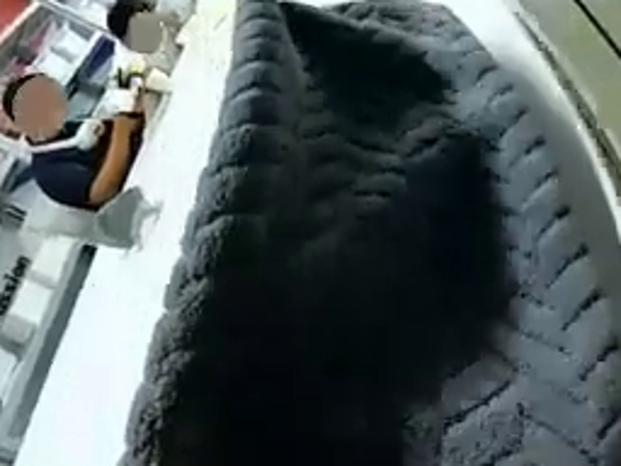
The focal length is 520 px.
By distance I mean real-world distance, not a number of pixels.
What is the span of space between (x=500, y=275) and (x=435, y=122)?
0.292 ft

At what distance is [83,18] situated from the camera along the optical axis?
3.38 metres

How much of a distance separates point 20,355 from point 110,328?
1712 mm

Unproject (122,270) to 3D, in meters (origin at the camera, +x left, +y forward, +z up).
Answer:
(0.356, 0.923, -0.070)

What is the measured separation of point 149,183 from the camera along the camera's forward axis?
3.782ft

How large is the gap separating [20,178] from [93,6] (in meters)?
1.81

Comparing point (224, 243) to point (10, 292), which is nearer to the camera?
point (224, 243)

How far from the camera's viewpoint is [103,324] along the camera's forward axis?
0.85 metres

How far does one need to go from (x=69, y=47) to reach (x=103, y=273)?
9.416ft

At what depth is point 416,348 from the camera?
209 millimetres

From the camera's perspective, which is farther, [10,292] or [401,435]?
[10,292]

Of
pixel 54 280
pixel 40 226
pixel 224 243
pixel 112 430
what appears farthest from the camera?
pixel 54 280

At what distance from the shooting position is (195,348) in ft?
0.41

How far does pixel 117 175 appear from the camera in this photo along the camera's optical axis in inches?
61.53

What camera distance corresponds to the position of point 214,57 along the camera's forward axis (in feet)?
4.12

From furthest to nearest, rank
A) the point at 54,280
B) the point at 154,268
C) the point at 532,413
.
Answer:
the point at 54,280 > the point at 154,268 > the point at 532,413

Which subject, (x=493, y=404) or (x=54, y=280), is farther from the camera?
(x=54, y=280)

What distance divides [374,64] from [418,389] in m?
0.17

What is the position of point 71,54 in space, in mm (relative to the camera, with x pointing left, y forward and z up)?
(1618, 3227, 1328)

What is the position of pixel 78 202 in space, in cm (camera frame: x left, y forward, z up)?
(78.2, 161.9, 11.5)

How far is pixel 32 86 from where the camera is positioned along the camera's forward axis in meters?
1.57

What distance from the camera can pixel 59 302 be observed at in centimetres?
247.6

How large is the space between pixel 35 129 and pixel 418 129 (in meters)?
1.69
